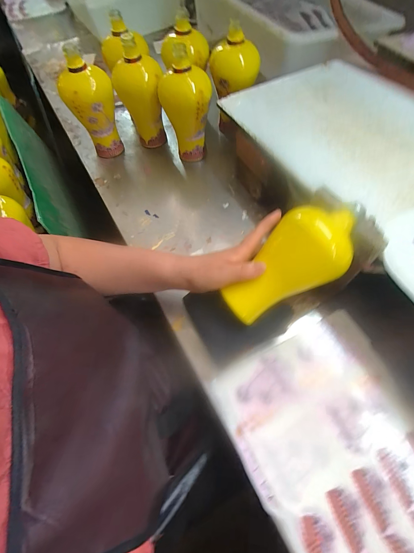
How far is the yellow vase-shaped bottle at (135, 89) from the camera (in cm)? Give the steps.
Edge pixels: (127, 32), (157, 147)
Real size ≈ 27.0 cm
Size in the image = √((157 - 127)² + (147 - 32)²) = 119 px
Focal length ≈ 260 px
Distance from the camera = focal length × real size / size in the image = 260 × 27.0 / 119 = 59.0 cm
